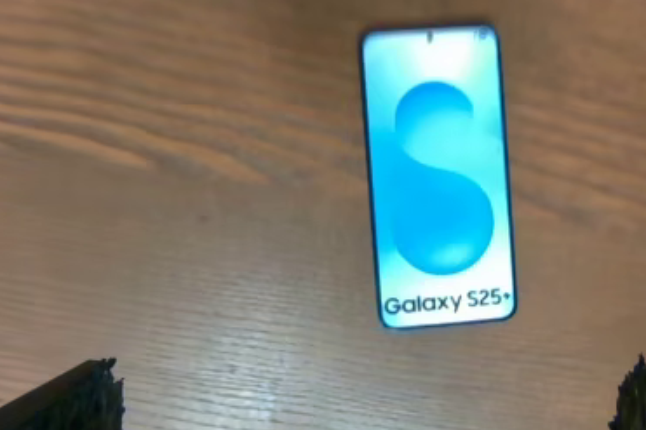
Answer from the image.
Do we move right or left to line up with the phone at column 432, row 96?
Right
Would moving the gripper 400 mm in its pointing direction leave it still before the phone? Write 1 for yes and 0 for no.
0
